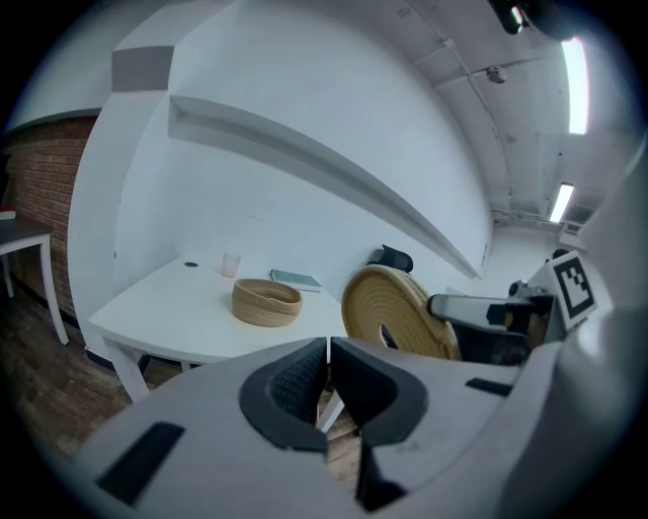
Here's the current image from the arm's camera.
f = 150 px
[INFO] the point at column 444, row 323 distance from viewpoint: 5.0 in
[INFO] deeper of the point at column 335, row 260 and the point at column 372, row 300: the point at column 335, row 260
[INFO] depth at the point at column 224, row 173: 24.3 in
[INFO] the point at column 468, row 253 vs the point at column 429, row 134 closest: the point at column 429, row 134
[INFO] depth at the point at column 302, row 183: 31.8 in
